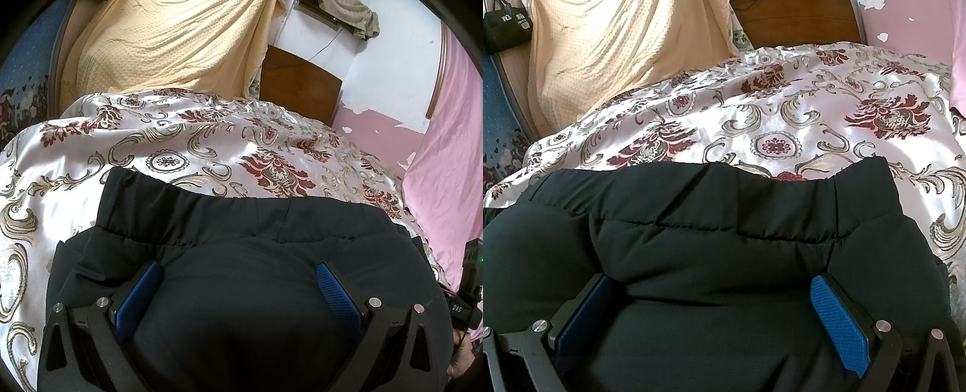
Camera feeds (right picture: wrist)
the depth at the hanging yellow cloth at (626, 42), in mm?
840
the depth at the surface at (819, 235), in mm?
125
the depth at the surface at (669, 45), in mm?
860
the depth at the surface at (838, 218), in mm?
130
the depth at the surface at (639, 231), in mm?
120
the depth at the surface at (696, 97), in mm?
468
